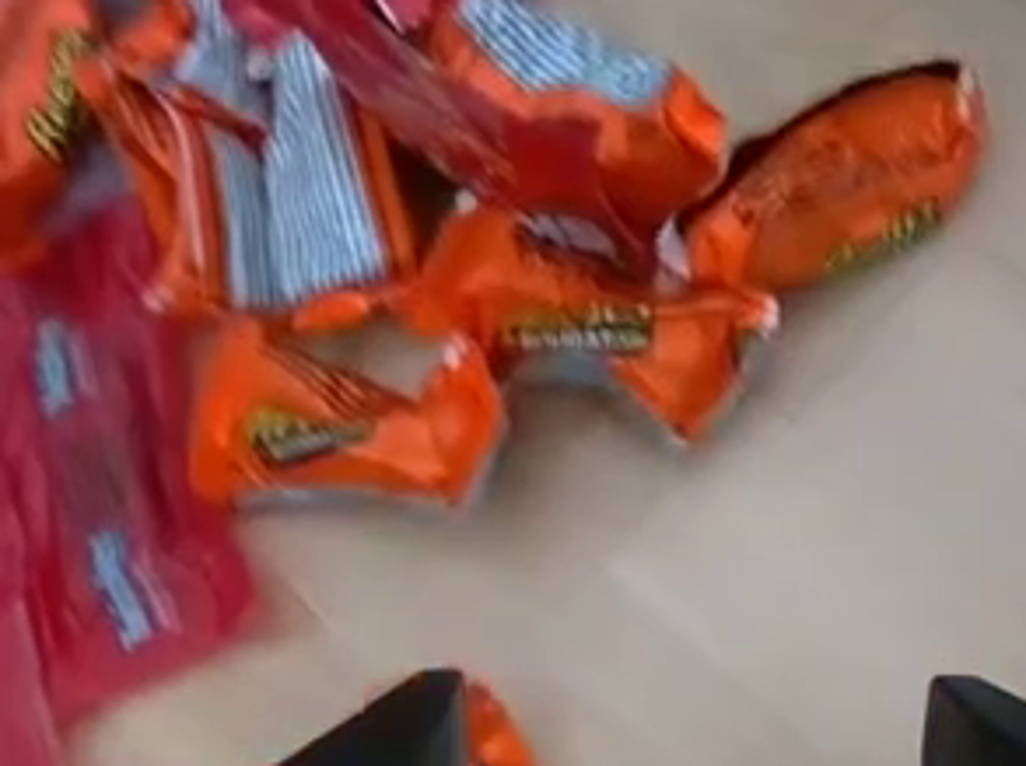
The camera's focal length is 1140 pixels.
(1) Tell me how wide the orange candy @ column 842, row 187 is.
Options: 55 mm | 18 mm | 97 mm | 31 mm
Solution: 31 mm
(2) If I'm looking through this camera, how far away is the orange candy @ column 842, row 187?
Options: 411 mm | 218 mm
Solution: 218 mm
